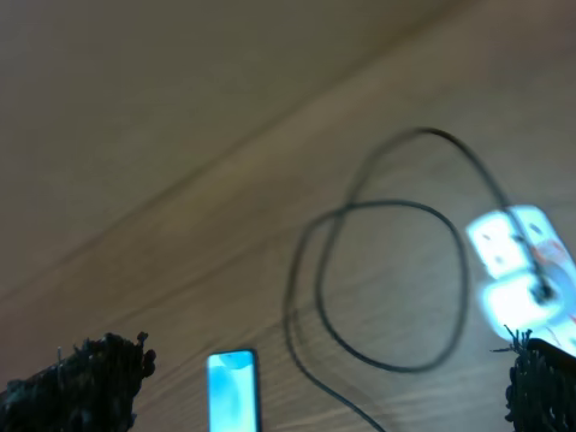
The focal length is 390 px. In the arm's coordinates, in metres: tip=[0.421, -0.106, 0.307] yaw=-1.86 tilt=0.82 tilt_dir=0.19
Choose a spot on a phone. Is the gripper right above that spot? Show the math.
Phone: at (231, 366)
Where the gripper would land: (481, 337)
Error right in the picture: about -0.295 m
Error up in the picture: about -0.039 m
Picture right, in the arm's axes = (cos(yaw), sin(yaw)) = (cos(-1.86), sin(-1.86)) = (-0.285, -0.958)
Picture up, in the arm's axes = (-sin(yaw), cos(yaw)) = (0.958, -0.285)
Move = error right * picture right + error up * picture up = -0.295 * (-0.285, -0.958) + (-0.039) * (0.958, -0.285) = (0.047, 0.294) m
New position = tip + move = (0.421, -0.106) + (0.047, 0.294) = (0.468, 0.188) m
Distance to move = sqrt(0.047^2 + 0.294^2) = 0.298 m
Lined up (within 0.02 m)? 0.298 >= 0.02, so no
